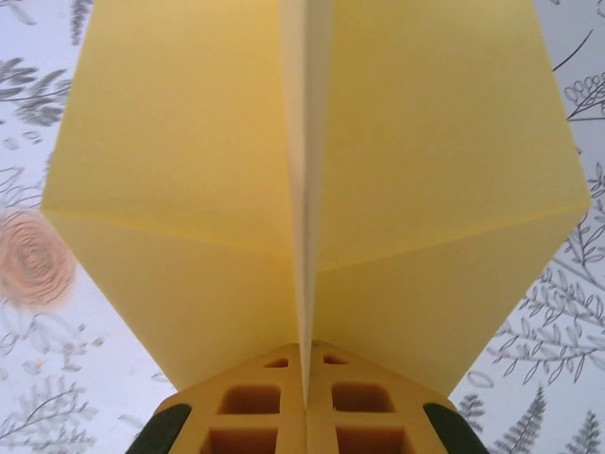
**Question:** Which one is deeper in the image, the point at (84,341) or the point at (344,106)?
**Answer:** the point at (84,341)

**Question:** Please determine how far apart the point at (43,281) and the point at (404,49) are. Roughly is fine. Write numbers in words.
**Answer:** sixteen centimetres

**Question:** How far from the camera would you say the point at (43,281) is? Roughly is fine. Write numbers in words.
**Answer:** fifteen centimetres

**Question:** Going by depth from the camera, is the point at (70,288) the nearer one relative to the point at (404,49)? Reply YES or NO.
**Answer:** NO

**Question:** How far is the point at (163,129) from me, looking through this camera? Roughly is fine. Write numbers in words.
**Answer:** eight centimetres

**Question:** How far away does the point at (260,296) sit from the point where this was shot? Roughly is fine. Write numbers in words.
**Answer:** eight centimetres

